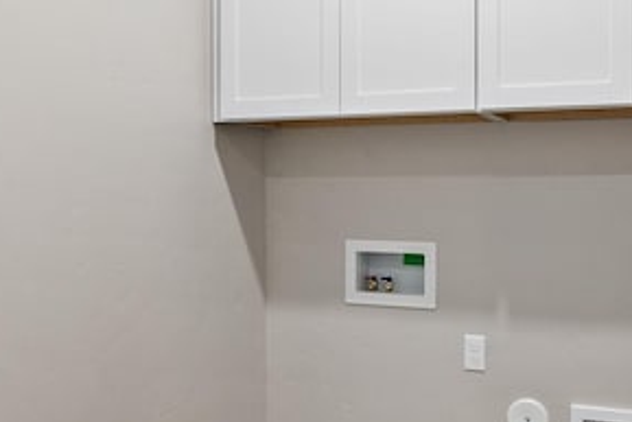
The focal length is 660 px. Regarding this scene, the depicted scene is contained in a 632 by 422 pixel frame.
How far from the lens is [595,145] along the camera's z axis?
1.86 m

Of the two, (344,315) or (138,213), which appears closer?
(138,213)

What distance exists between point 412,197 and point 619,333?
0.78m

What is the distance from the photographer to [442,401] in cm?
213

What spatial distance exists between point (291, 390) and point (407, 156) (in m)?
0.92

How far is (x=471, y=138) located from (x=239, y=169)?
30.8 inches

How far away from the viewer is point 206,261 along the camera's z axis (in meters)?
2.12

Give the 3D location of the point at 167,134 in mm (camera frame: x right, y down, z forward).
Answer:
(-403, -221, 1968)

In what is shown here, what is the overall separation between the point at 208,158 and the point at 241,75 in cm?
28

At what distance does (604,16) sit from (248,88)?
3.51 feet

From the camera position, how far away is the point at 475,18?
1.72 metres

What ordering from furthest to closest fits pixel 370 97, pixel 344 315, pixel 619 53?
pixel 344 315 > pixel 370 97 > pixel 619 53

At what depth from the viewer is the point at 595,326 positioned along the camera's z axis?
6.17ft

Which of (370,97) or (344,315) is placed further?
(344,315)

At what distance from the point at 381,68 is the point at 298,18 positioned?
31 centimetres

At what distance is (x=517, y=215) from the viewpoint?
198 centimetres

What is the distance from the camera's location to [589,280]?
188 cm

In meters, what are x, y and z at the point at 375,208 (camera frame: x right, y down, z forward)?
(0.21, -0.01, 2.21)

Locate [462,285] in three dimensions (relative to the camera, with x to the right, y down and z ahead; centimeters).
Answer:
(48, 24, 208)

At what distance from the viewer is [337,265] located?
90.0 inches

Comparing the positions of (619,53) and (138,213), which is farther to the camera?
(138,213)

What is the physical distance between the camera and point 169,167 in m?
1.98

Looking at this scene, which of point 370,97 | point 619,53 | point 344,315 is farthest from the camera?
point 344,315
